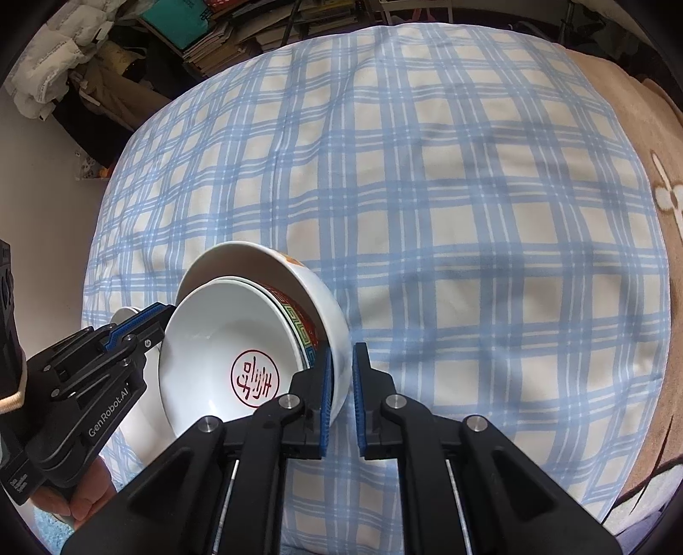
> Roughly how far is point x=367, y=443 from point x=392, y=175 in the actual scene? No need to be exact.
Somewhere around 6 inches.
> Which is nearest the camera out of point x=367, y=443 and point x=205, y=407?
Pretty sure it's point x=367, y=443.
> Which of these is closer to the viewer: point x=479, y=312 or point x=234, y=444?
The nearer one is point x=234, y=444.
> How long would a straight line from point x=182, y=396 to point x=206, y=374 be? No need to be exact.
About 1 inch.
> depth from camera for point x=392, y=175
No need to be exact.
Maybe 7 inches.
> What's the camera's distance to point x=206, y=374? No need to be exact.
6 inches, roughly.
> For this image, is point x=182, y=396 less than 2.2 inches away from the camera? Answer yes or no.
No
